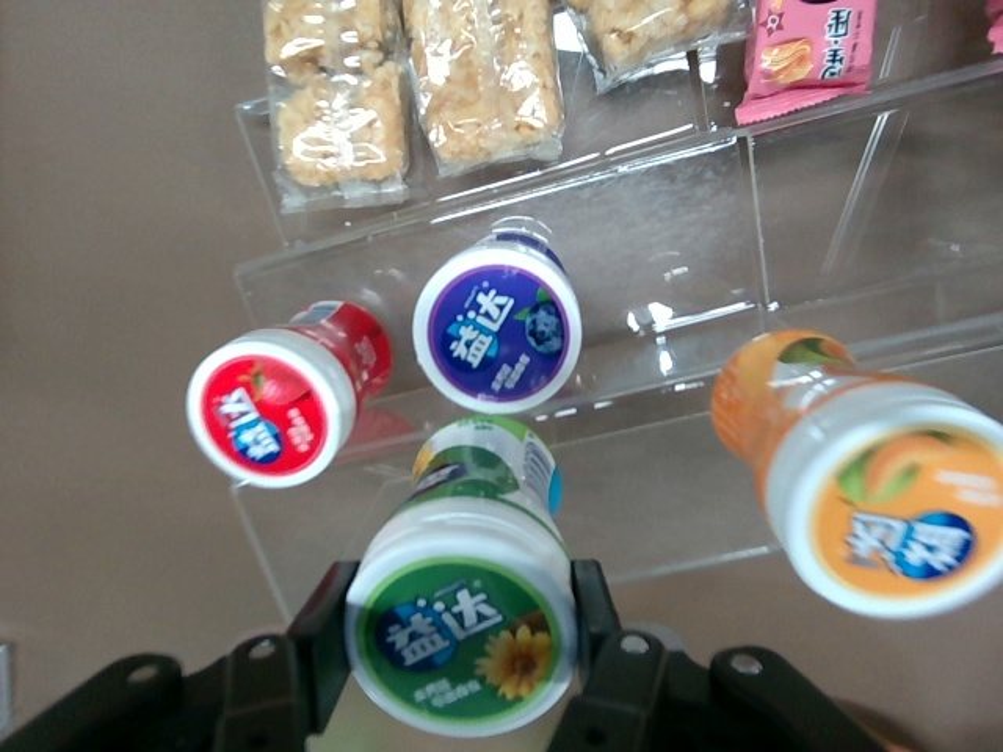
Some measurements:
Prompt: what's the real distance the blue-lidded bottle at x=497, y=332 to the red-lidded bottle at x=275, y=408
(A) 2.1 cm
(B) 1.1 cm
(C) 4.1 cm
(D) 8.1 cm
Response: (D)

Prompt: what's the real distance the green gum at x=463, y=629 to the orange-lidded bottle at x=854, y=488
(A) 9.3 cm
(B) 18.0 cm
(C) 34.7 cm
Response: (A)

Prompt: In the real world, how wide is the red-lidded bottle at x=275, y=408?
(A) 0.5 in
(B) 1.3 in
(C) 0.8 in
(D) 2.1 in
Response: (D)

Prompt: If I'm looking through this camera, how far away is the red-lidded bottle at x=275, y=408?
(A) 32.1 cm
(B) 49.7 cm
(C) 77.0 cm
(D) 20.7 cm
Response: (D)

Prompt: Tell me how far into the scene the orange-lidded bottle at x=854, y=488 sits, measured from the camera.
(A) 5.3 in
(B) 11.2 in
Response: (A)

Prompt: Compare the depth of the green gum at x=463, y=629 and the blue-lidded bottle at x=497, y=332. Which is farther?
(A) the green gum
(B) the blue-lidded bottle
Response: (B)

